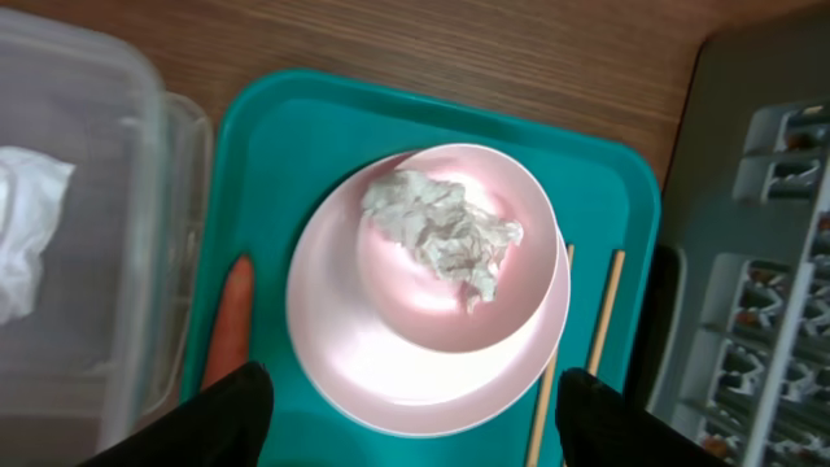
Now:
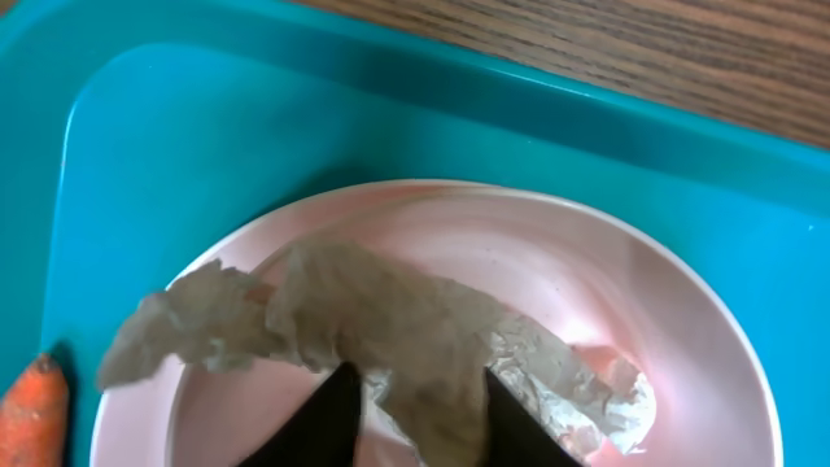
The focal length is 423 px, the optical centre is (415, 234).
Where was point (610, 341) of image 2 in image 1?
[504, 213]
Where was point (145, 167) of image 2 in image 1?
[289, 158]
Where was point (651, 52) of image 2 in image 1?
[506, 96]
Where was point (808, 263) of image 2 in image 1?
[578, 179]
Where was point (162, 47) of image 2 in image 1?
[297, 101]
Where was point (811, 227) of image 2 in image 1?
[576, 164]
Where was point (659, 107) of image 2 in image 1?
[511, 118]
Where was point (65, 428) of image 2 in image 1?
[251, 297]
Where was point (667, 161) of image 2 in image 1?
[518, 140]
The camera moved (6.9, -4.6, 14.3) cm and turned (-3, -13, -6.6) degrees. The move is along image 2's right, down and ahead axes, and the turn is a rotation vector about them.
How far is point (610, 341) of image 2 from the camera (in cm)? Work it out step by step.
Same point in image 1: (504, 213)
Lens distortion: small
With the camera's turn undone = (504, 213) rotated by (3, 13, 6.6) degrees = (615, 205)
Disparity in y = 205 − 341 = -136 px
Pixels from centre = 205 − 234 = -29 px
Depth = (focal length × move down − pixels from centre × move ahead) ÷ disparity = (423 × (-4.6) − (-29) × 14.3) ÷ (-136) = (-1945.8 − (-414.7)) ÷ (-136) = -1531.1 ÷ (-136) = 11.3 cm
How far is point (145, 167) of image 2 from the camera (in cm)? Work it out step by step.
Same point in image 1: (289, 158)
Lens distortion: small
With the camera's turn undone = (289, 158) rotated by (3, 13, 6.6) degrees = (398, 130)
Disparity in x = 398 − 145 = 253 px
Pixels from centre = 398 − 415 = -17 px
Depth = (focal length × move right − pixels from centre × move ahead) ÷ disparity = (423 × 6.9 − (-17) × 14.3) ÷ 253 = (2918.7 − (-243.1)) ÷ 253 = 3161.8 ÷ 253 = 12.5 cm
